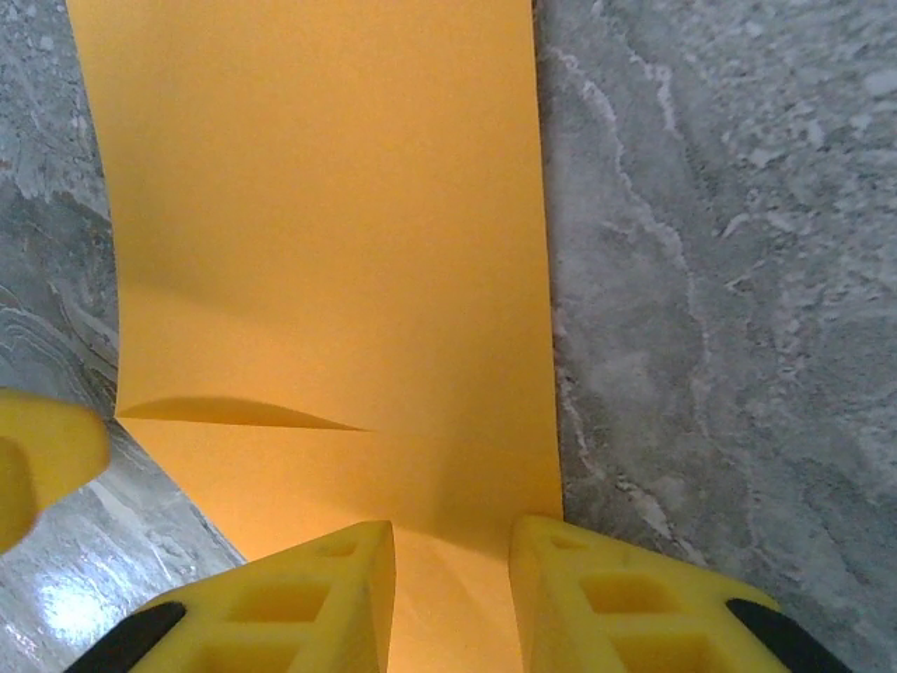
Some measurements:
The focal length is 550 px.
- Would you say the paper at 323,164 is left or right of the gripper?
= left
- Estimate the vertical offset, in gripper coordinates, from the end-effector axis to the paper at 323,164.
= 59 mm up
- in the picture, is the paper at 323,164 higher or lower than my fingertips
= higher
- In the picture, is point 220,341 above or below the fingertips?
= above
